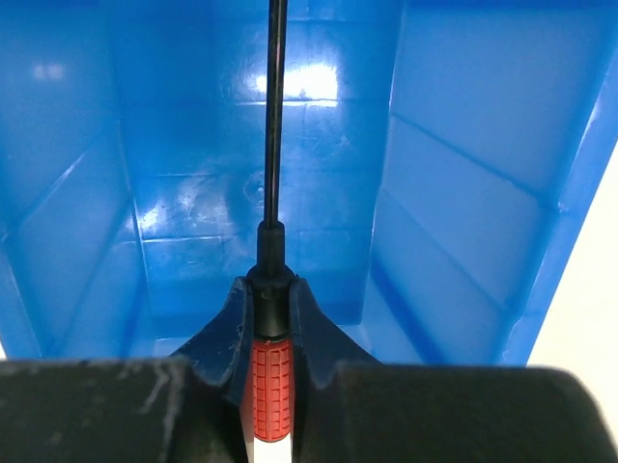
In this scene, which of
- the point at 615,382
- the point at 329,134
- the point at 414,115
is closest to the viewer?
the point at 414,115

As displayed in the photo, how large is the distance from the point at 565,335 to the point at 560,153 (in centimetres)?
25.3

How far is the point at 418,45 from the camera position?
6.86 inches

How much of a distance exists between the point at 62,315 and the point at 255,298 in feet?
0.179

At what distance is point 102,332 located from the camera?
145mm

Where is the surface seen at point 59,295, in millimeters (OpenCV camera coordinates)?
(-69, 18, 110)

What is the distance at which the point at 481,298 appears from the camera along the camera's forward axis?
0.470 ft

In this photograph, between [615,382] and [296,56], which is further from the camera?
[615,382]

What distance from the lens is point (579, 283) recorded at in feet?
0.943

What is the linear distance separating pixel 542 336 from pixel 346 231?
0.589 feet

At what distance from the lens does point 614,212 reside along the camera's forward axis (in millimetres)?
264

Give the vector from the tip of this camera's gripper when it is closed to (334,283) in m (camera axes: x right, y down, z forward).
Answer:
(0.027, 0.012, 0.095)

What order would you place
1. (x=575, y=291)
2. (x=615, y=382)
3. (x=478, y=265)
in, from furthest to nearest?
(x=615, y=382) → (x=575, y=291) → (x=478, y=265)

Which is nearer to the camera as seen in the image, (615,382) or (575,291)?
(575,291)

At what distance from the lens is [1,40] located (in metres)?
0.086

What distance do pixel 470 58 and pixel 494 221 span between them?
2.17 inches

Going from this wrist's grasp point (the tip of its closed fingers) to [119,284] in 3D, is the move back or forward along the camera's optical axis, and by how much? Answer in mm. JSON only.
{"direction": "forward", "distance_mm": 20}

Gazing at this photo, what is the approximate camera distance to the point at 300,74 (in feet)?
0.614

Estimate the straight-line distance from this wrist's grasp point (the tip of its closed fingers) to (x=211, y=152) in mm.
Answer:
79

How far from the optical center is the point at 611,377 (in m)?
0.346

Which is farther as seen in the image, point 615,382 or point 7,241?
point 615,382

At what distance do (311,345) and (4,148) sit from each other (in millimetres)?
79

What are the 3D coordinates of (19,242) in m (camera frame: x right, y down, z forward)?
(-0.067, 0.002, 0.090)

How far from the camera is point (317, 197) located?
8.53 inches

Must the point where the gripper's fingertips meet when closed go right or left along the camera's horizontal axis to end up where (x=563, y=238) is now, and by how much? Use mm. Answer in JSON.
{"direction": "right", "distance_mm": 80}

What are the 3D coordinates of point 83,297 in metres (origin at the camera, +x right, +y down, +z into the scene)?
(-0.073, 0.021, 0.128)

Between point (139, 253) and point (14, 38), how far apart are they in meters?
0.130
